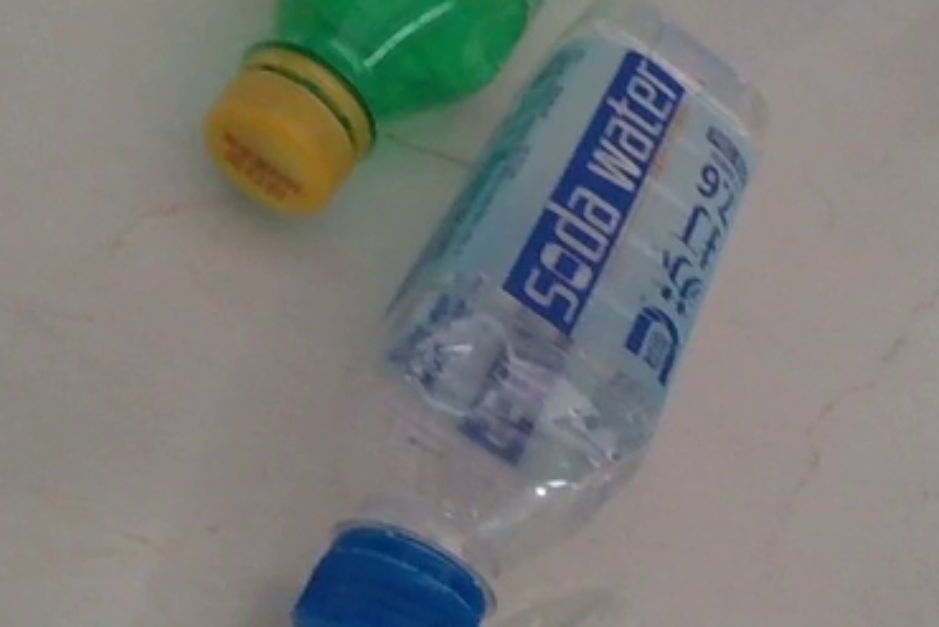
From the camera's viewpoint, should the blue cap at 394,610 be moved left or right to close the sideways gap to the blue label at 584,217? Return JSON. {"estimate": "right"}
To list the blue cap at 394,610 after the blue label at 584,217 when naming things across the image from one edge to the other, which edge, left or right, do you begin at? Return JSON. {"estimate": "right"}
